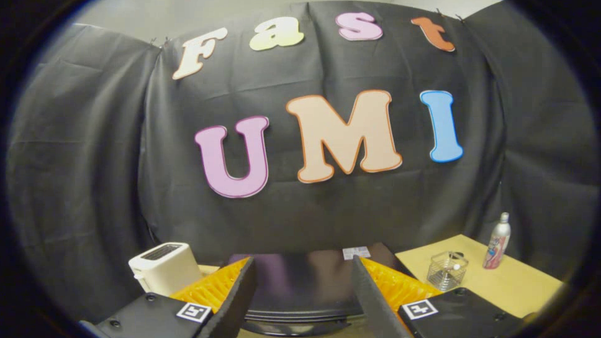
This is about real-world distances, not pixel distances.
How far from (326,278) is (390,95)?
2.182 ft

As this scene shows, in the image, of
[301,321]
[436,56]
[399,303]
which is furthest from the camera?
[436,56]

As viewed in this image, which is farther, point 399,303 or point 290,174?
point 290,174

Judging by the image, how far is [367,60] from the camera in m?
0.64

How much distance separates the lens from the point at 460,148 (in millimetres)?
599

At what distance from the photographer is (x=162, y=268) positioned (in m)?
0.36

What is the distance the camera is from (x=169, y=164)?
0.74 m

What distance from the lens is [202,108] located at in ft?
2.38

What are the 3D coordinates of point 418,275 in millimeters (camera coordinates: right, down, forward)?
(339, 349, 437)

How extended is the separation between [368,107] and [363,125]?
0.08m

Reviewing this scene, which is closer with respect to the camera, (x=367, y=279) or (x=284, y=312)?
(x=367, y=279)

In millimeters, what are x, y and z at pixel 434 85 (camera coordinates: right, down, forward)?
(515, -386, 605)

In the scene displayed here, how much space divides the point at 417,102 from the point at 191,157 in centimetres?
89.0

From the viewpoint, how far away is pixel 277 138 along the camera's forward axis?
669 millimetres

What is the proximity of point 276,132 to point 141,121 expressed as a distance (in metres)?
0.71

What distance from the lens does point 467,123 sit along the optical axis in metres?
0.59

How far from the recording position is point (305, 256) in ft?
1.14

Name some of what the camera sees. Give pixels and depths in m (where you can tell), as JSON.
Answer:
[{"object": "wooden table", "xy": [502, 286]}, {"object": "toaster oven", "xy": [303, 301], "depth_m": 0.206}, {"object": "spray bottle", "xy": [497, 241]}, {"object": "small wire basket", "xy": [446, 269]}, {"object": "white slot toaster", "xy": [164, 266], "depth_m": 0.374}]
